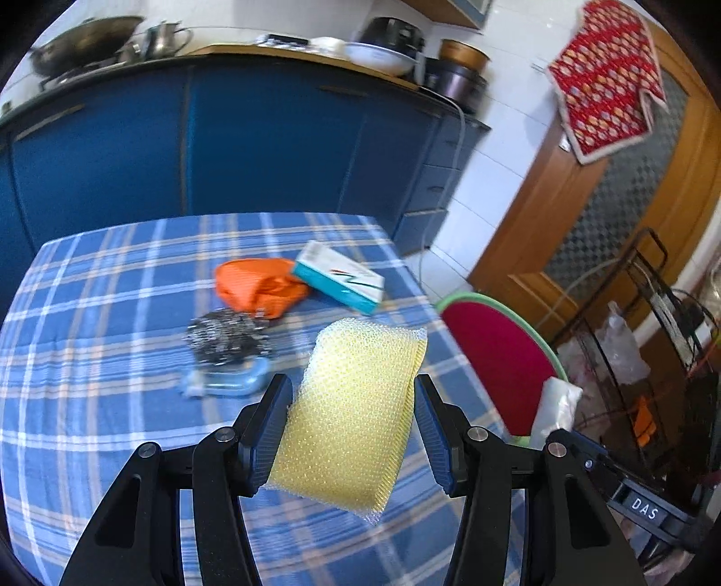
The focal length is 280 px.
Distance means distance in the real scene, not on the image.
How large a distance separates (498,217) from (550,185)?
0.338m

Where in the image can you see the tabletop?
[113, 325]

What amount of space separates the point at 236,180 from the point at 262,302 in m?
0.469

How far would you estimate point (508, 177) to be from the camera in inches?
41.40

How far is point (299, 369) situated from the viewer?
0.730 ft

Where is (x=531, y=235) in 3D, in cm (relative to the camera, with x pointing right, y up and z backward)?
(79.4, 32.4, -103.7)

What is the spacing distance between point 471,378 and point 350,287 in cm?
15.2

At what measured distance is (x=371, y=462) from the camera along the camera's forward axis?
96 mm

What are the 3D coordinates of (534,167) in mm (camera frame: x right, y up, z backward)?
(782, 609, -904)

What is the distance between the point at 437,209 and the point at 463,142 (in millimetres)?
374

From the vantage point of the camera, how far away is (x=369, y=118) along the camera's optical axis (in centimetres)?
64.3

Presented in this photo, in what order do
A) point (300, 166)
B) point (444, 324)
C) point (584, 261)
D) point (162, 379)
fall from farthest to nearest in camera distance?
point (584, 261) > point (300, 166) > point (444, 324) > point (162, 379)

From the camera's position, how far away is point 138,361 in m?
0.181

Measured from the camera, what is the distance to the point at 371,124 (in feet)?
2.178

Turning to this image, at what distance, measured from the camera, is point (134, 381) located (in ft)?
0.552

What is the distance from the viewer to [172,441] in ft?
0.498

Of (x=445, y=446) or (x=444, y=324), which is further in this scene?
(x=444, y=324)

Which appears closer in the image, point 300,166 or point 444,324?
point 444,324
